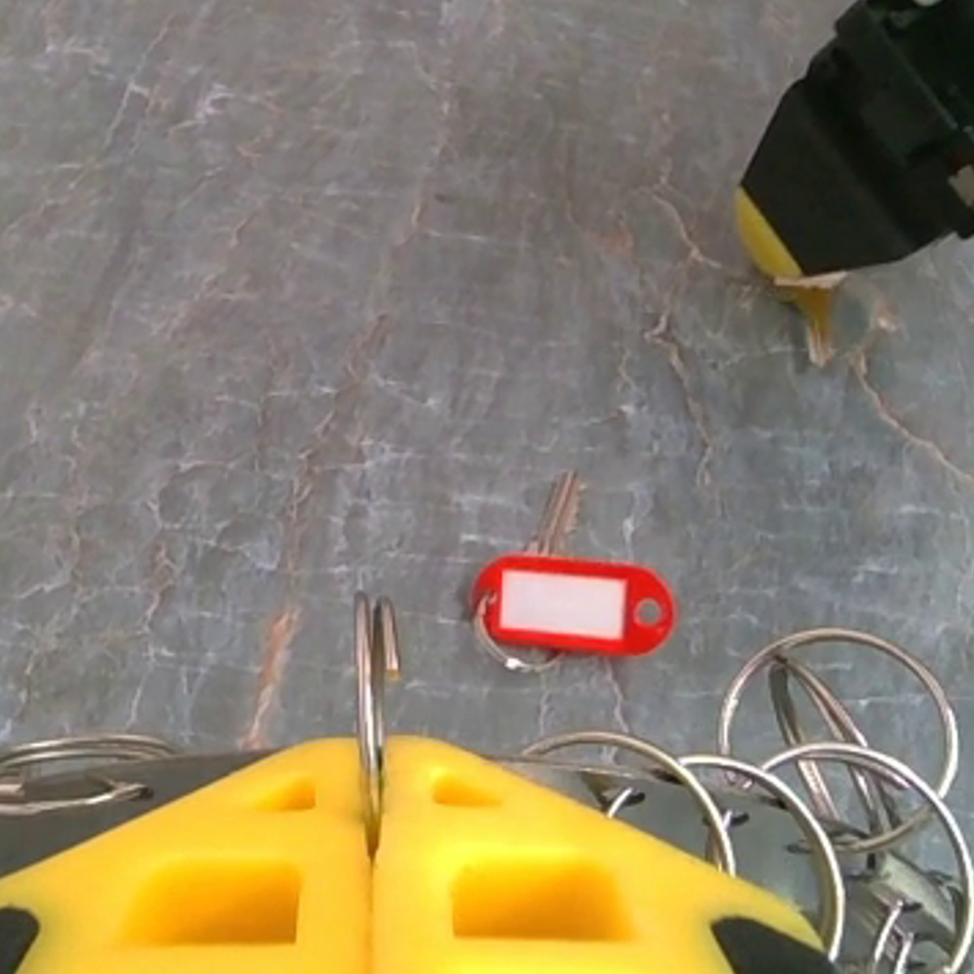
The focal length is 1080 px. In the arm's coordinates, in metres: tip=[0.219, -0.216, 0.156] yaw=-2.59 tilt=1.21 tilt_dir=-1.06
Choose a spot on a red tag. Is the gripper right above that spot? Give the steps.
Red tag: pixel (572, 607)
Where the gripper would land: below the image
Gap right in the image ≈ 0.060 m
Gap up in the image ≈ 0.104 m
Image right, in the arm's axes = (cos(yaw), sin(yaw)) = (cos(-2.59), sin(-2.59)) = (-0.852, -0.524)
Image up, in the arm's axes = (-sin(yaw), cos(yaw)) = (0.524, -0.852)
Move = gap right × image right + gap up × image up = 0.060 × (-0.852, -0.524) + 0.104 × (0.524, -0.852) = (0.003, -0.120) m
Goal = tip + move = (0.219, -0.216) + (0.003, -0.120) = (0.222, -0.336) m
Length of the move = √(0.003² + (-0.120)²) = 0.120 m
Lined up (within 0.02 m)? 0.120 ≥ 0.02, so no
